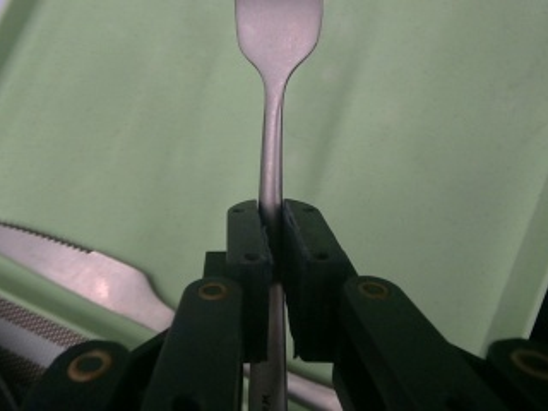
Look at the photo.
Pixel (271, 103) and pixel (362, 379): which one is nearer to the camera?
Pixel (362, 379) sits closer.
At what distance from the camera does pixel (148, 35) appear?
Estimated at 17.4 centimetres.
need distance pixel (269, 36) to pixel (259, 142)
About 7.5 centimetres, straight-line.
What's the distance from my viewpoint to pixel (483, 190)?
I'd say 18.3 centimetres.
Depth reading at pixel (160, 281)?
Close to 16.5 centimetres.
